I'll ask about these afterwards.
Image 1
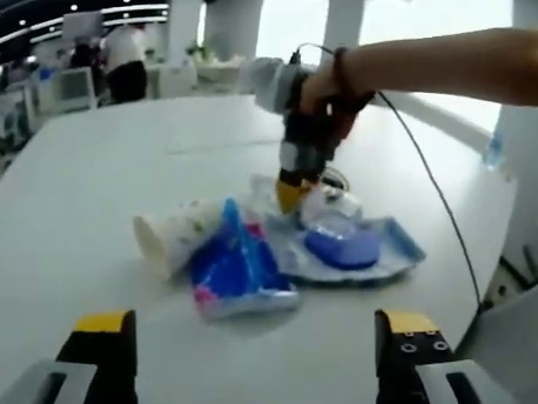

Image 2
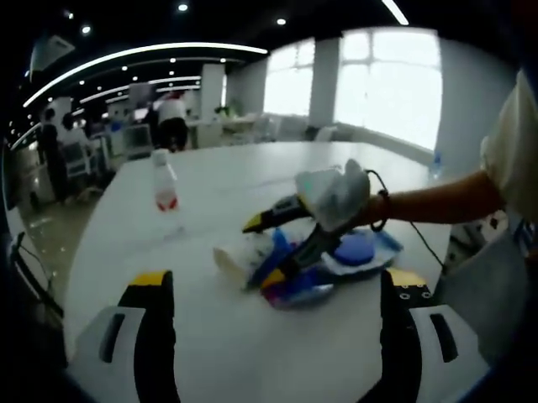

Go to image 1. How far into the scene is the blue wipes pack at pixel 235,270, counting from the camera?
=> Somewhere near 235 mm.
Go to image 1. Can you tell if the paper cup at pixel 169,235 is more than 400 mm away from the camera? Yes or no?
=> No
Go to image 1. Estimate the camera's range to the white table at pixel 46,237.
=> The depth is 242 mm.
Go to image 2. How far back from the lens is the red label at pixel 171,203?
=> Roughly 298 mm from the viewpoint.
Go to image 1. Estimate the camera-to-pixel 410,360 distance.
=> Around 64 mm.
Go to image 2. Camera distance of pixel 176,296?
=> 211 mm or so.
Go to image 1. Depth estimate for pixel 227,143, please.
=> Roughly 571 mm from the viewpoint.
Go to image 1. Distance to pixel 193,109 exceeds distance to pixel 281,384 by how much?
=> Around 651 mm deeper.
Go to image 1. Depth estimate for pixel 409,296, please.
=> It's about 262 mm away.
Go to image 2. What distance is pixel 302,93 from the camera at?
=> Somewhere near 3167 mm.
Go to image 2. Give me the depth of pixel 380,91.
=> Close to 1852 mm.
